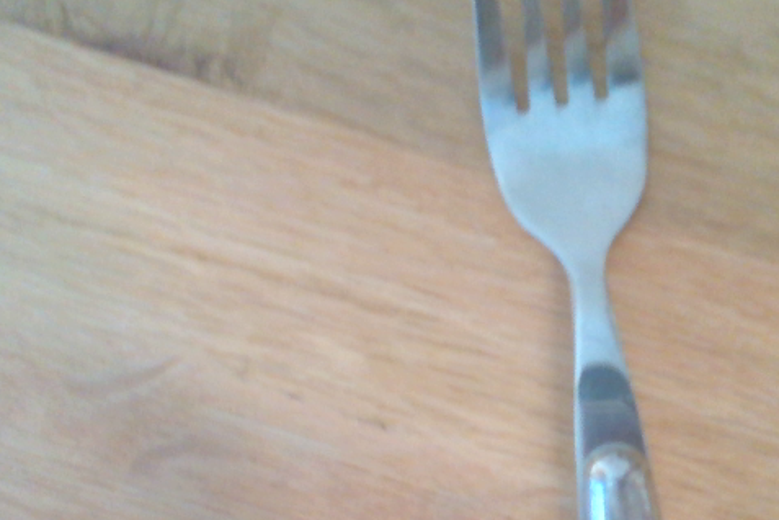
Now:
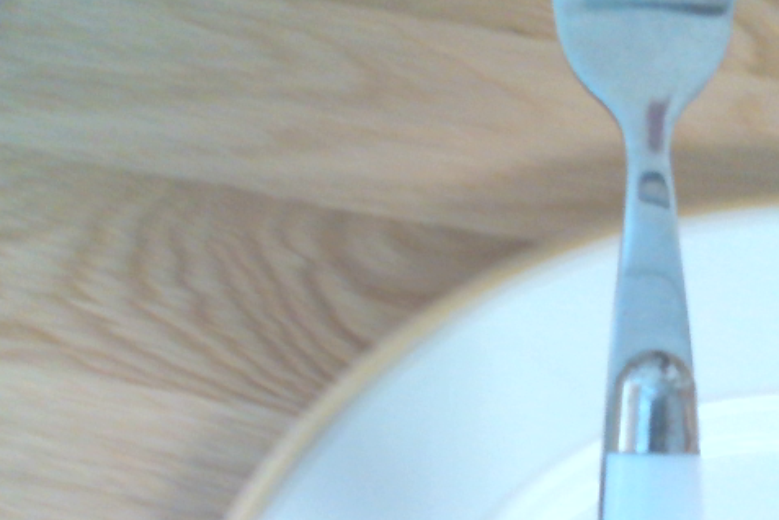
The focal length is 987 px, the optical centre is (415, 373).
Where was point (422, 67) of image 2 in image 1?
out of view
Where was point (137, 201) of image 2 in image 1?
out of view
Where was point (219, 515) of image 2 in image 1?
out of view
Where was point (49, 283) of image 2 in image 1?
out of view
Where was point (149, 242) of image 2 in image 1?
out of view
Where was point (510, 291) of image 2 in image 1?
out of view
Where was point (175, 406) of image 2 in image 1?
out of view
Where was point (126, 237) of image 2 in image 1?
out of view
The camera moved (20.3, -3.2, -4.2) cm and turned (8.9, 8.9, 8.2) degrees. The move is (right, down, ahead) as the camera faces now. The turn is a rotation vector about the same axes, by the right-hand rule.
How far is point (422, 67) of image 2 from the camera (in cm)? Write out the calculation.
Match in image 1: out of view, so can't triangulate
Estimated depth ≈ 23.5 cm
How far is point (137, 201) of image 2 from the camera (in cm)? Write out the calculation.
Match in image 1: out of view, so can't triangulate
Estimated depth ≈ 23.0 cm
